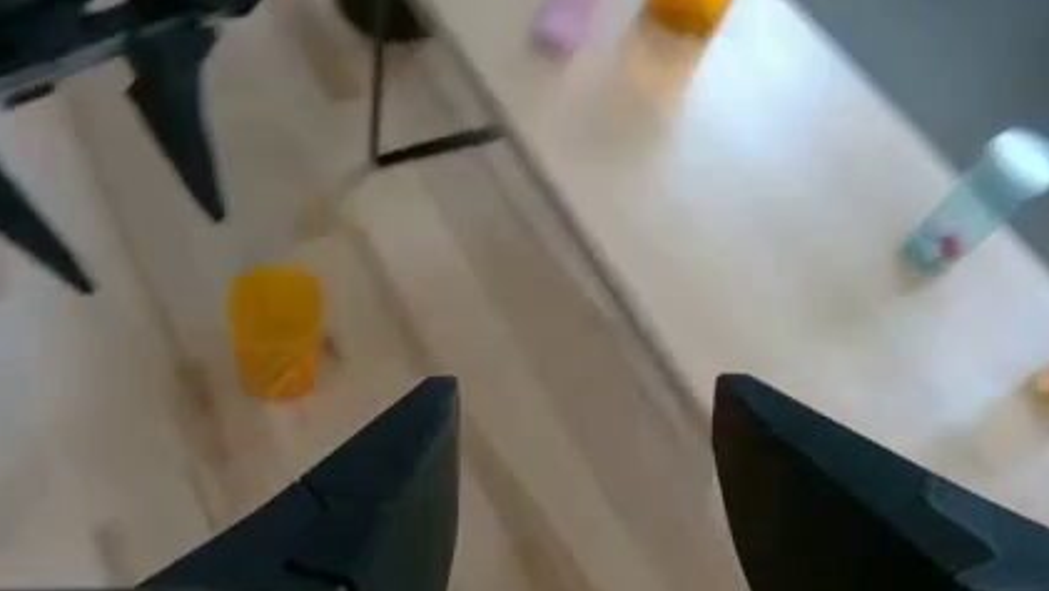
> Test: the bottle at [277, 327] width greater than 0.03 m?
Yes.
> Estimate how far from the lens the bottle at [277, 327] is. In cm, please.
36.2
